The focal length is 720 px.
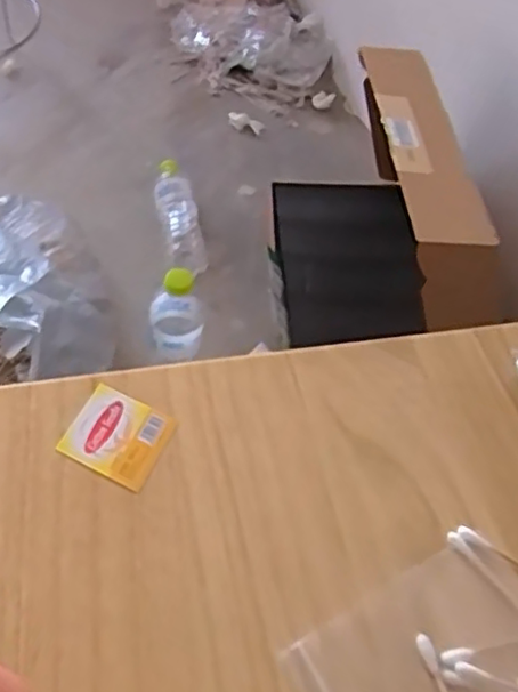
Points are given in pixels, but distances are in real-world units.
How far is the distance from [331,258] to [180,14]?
2.625 feet

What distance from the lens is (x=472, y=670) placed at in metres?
0.30

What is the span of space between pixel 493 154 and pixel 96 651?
1.03 metres

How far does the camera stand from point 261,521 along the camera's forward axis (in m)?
0.33

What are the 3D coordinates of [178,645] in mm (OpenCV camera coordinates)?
(-32, 110, 293)

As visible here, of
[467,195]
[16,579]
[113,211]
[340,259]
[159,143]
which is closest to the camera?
[16,579]

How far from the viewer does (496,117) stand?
1101 millimetres

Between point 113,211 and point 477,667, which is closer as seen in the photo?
point 477,667

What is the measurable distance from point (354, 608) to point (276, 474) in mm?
61

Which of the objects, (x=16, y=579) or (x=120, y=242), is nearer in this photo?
(x=16, y=579)

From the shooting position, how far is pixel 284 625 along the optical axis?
11.90 inches

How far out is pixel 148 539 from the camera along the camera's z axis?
31.1cm

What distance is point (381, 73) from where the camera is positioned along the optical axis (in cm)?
86.3

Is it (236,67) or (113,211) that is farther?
(236,67)

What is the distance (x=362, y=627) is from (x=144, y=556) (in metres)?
0.09

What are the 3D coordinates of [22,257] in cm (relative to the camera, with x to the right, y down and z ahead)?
(-28.3, -10.6, 82.5)

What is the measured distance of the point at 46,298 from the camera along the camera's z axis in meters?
0.78

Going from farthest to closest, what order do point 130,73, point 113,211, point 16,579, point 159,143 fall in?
point 130,73 > point 159,143 > point 113,211 > point 16,579

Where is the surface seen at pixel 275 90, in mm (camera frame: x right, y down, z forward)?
(33, -497, 1339)

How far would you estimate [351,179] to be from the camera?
3.594 ft

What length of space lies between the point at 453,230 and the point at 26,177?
766mm

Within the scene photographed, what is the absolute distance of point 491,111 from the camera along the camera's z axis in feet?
3.63

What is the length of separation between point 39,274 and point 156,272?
0.23m
